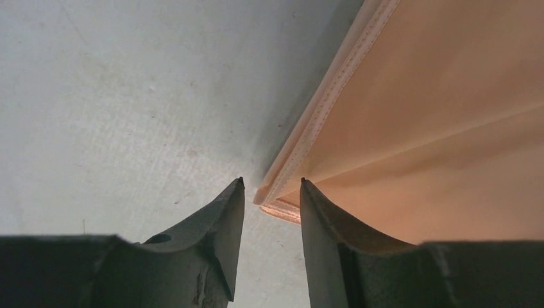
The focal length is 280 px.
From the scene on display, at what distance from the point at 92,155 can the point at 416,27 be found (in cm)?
19.9

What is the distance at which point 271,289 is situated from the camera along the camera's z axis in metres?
0.21

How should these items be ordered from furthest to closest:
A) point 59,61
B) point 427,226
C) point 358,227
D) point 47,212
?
point 427,226
point 47,212
point 59,61
point 358,227

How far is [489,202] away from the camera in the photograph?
20.0cm

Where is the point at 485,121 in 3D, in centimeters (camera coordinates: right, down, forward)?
(13.6, -2.1, 17.6)

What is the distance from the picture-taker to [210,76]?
152 mm

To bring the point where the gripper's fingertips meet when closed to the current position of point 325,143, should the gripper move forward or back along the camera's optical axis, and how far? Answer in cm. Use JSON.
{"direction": "forward", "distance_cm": 2.2}

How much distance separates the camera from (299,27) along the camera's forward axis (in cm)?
14.7

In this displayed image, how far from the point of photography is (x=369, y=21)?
0.15 m

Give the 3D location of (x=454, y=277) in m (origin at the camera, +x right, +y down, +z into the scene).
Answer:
(0.020, 0.014, 0.030)

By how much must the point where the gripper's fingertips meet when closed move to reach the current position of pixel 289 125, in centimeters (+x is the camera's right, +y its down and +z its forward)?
(1.1, -3.4, 1.6)

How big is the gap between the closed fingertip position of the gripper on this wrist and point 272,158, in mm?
27

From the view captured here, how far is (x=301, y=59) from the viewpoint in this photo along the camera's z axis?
15.3cm

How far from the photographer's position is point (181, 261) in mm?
48

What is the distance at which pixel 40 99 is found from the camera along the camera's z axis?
14.8cm

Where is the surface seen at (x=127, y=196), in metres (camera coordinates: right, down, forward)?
(-0.093, 0.027, 0.173)

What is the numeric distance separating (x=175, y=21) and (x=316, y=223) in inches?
4.78

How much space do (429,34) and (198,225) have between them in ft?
0.52

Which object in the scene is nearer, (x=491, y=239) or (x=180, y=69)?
(x=180, y=69)

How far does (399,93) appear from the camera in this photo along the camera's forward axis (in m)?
0.17

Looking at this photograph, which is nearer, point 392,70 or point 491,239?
point 392,70

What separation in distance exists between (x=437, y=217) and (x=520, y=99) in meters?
0.09

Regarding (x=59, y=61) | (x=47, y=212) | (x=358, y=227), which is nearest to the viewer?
(x=358, y=227)

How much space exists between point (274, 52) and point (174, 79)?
5.7cm

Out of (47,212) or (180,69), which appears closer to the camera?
(180,69)

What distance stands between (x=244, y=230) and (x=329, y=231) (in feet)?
0.39

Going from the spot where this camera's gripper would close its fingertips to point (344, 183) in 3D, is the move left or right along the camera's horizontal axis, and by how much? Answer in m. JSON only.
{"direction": "right", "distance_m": 0.048}
